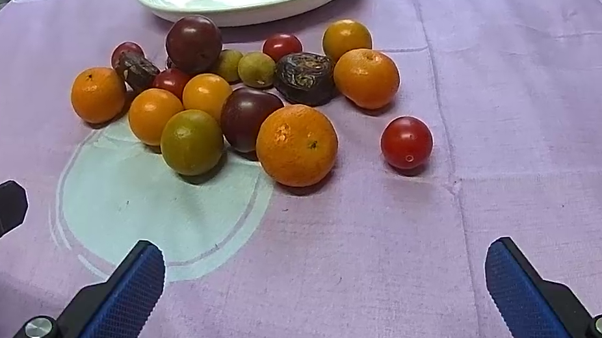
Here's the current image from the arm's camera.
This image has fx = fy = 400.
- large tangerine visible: yes
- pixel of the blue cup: not in this picture
